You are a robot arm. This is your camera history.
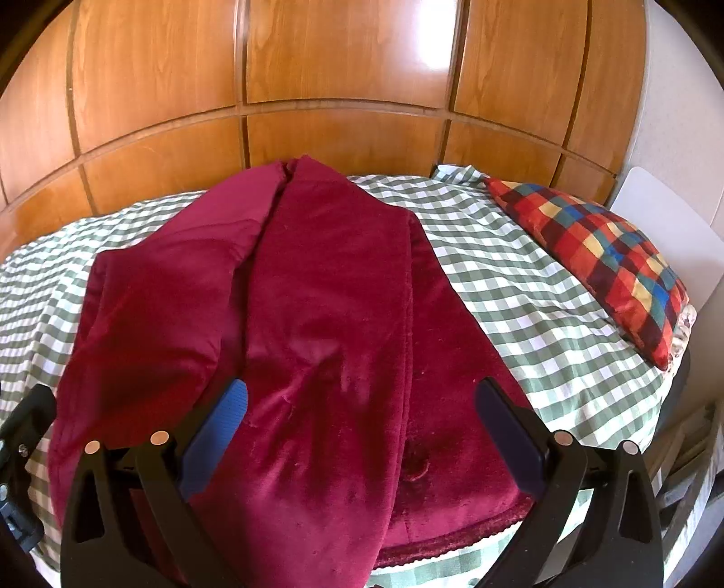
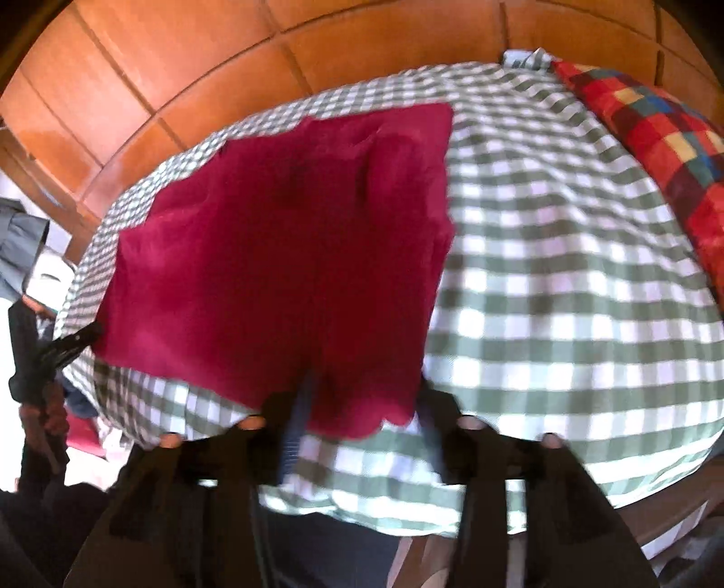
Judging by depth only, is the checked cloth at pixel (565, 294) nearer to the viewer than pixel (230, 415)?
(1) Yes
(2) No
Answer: 1
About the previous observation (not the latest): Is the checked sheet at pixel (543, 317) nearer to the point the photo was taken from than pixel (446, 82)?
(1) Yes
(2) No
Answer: 1
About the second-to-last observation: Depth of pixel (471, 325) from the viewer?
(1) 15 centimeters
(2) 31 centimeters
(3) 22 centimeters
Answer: 3
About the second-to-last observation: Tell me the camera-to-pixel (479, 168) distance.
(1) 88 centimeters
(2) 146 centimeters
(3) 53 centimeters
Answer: 3
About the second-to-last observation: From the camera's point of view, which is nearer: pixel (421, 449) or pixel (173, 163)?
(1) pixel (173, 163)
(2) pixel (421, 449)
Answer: 2
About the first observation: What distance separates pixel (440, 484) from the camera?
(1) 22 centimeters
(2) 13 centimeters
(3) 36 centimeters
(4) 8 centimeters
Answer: 2
